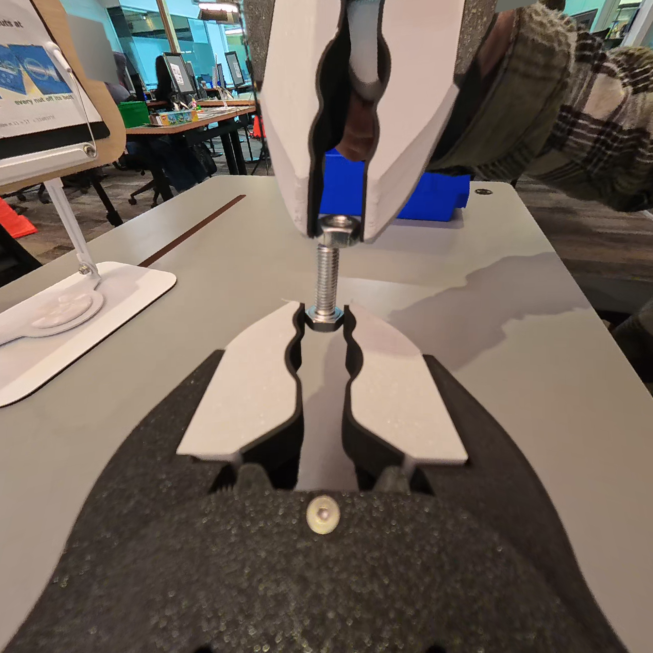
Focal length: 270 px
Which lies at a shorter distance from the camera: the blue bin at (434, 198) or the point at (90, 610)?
It's the point at (90, 610).
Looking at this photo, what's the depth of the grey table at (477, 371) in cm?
24.7 centimetres, roughly.
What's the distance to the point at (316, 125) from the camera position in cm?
Depth: 9.9 centimetres.
